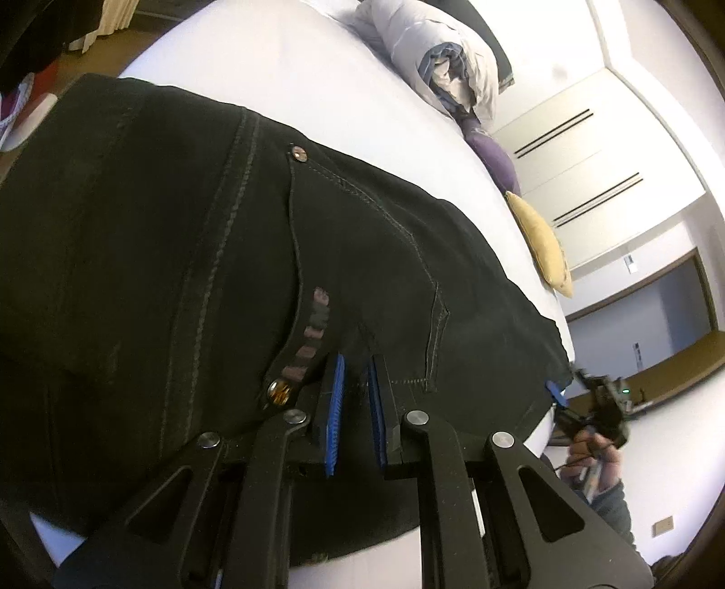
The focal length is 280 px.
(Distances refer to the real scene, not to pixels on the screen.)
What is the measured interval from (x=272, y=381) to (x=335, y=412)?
1.12 inches

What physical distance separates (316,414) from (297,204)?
0.299 ft

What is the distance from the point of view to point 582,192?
6.775 feet

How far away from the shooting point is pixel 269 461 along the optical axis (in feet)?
0.205

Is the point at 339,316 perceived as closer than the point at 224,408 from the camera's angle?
No

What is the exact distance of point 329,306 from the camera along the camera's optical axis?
124mm

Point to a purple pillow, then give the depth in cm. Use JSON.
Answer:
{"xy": [494, 159], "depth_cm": 87.2}

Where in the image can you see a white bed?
[281, 77]

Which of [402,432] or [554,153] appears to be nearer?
[402,432]

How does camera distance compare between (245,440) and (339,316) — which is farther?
(339,316)

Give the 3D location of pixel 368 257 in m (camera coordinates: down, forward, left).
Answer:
(-0.020, 0.146, -0.005)

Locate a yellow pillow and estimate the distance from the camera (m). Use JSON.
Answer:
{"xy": [544, 245], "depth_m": 0.758}

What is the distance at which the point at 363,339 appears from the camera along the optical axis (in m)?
0.133

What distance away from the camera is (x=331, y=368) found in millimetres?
109

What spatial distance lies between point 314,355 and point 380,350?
3.8 centimetres

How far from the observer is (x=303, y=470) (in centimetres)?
6.8

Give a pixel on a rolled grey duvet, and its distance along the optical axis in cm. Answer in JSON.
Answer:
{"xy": [444, 68], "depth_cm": 77.0}

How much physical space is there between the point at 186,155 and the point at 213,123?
0.025 meters

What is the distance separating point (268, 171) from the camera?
114mm

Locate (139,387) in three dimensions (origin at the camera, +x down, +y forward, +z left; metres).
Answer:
(0.029, 0.063, 0.067)

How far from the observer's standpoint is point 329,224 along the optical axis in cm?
13.4
